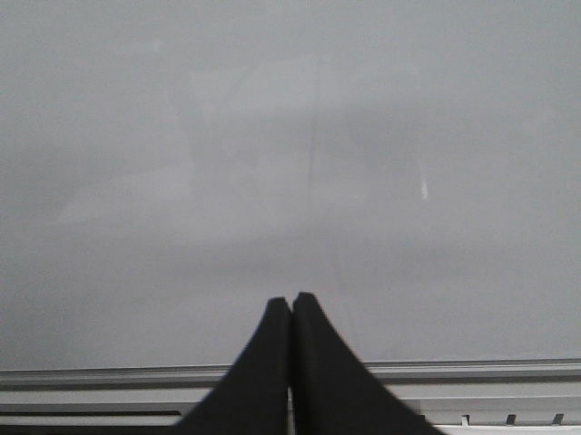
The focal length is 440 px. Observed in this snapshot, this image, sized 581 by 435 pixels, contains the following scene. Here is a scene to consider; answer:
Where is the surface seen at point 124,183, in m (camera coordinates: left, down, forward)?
(0.099, -0.014, 0.261)

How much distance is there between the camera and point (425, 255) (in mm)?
281

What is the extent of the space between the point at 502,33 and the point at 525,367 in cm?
24.6

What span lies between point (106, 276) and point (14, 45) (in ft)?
0.510

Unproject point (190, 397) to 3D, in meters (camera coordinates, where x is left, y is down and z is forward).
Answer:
(0.096, 0.175, 0.413)

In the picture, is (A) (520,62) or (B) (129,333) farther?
(B) (129,333)

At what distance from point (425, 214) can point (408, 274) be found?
0.152ft

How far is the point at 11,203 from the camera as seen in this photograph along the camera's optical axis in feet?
0.887

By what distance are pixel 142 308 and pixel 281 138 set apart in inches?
6.93

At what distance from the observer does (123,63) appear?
8.82 inches

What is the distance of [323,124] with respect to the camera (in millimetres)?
240

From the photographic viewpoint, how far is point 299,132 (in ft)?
0.799

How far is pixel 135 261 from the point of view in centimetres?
29.7

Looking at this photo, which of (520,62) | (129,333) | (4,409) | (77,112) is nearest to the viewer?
(520,62)

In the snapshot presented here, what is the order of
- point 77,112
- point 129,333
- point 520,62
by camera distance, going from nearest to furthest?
point 520,62, point 77,112, point 129,333

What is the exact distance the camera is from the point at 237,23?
0.703ft

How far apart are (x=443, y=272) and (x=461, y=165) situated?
0.076 metres

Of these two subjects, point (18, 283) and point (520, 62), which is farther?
point (18, 283)

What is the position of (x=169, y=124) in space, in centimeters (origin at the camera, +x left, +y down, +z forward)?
(6.7, -4.5, 24.1)

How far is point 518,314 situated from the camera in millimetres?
307

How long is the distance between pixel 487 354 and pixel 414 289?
0.313 ft

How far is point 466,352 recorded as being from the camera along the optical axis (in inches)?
13.29

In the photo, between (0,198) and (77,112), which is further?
(0,198)
